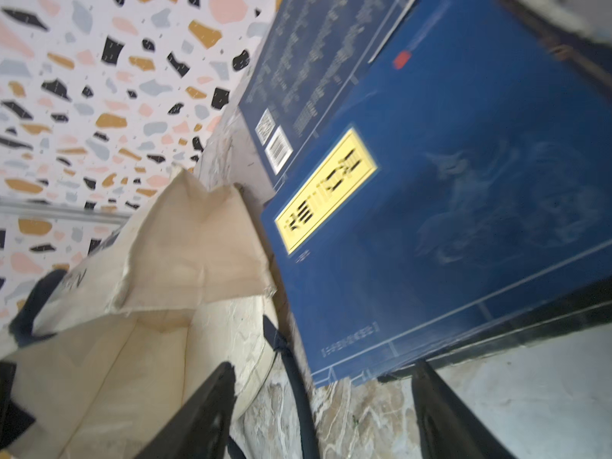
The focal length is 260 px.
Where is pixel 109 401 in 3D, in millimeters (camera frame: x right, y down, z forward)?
(-268, 220, 373)

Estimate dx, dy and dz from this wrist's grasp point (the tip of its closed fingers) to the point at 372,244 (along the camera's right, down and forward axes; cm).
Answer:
(3.2, -4.2, 5.1)

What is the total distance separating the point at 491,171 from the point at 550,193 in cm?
2.1

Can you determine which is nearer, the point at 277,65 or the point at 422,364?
the point at 422,364

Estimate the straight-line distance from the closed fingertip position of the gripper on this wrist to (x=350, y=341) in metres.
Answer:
0.064

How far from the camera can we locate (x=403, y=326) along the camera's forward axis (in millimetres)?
130

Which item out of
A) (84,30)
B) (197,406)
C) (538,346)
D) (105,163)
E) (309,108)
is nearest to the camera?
(197,406)

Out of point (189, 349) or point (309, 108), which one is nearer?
point (309, 108)

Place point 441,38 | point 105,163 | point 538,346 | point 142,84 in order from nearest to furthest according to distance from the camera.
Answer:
1. point 441,38
2. point 538,346
3. point 142,84
4. point 105,163

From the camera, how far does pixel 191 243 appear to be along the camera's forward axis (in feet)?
1.038

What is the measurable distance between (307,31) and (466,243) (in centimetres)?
20.7

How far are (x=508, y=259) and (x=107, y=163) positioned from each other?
855 mm

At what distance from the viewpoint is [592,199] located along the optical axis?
0.266 ft

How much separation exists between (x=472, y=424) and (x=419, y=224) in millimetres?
81

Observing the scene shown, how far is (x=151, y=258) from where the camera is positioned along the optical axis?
0.272 meters

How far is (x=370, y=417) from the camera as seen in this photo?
0.710ft

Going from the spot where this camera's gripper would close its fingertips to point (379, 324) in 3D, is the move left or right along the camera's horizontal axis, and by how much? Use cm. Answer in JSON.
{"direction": "right", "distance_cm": 3.4}

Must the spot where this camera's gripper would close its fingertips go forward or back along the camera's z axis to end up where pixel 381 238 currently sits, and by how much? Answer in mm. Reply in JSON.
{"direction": "forward", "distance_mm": 48}

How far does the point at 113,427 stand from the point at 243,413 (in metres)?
0.163

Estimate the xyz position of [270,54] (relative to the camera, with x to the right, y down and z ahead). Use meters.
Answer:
(-0.034, -0.163, 0.259)

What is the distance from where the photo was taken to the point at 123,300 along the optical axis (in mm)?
232

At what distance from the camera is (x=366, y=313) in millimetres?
147

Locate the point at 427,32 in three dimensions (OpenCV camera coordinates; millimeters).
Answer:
(58, -87, 118)

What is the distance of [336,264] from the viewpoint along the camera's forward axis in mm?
167

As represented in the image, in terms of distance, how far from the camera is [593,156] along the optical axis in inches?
3.16

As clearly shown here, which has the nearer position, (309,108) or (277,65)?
(309,108)

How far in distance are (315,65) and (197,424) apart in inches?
9.04
